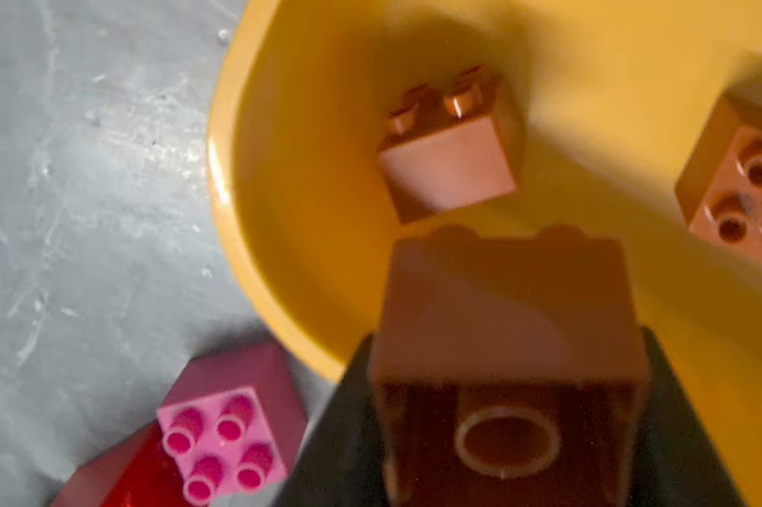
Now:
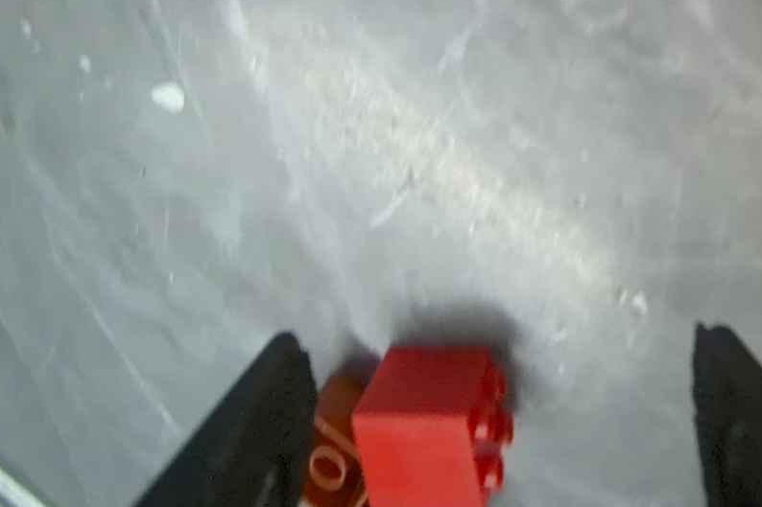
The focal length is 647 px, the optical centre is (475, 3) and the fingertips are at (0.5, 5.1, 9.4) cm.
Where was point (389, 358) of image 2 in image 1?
[70, 483]
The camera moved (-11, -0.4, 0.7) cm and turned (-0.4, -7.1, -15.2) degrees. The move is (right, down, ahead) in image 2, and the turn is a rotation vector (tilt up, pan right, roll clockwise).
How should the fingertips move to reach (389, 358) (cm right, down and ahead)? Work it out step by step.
Same point in image 1: (70, 483)
Lens distortion: small
With the camera's turn undone = (70, 483) rotated by (0.4, 7.1, 15.2) degrees = (76, 338)
Parallax in x = 76 - 389 = -313 px
Pixels from centre = 76 - 475 = -399 px
Depth = (focal length * move right - pixels from centre * move ahead) / parallax = (647 * (-11) - (-399) * 0.7) / (-313) = (-7117 - (-279.3)) / (-313) = -6837.7 / (-313) = 21.8 cm
Right of the camera ~ -2.9 cm
Down from the camera ~ 11.2 cm
Offset = (right, down, depth) - fingertips = (-2.9, 11.2, 21.8) - (0.5, 5.1, 9.4) = (-3.4, 6.1, 12.4) cm
Between the fingers? no
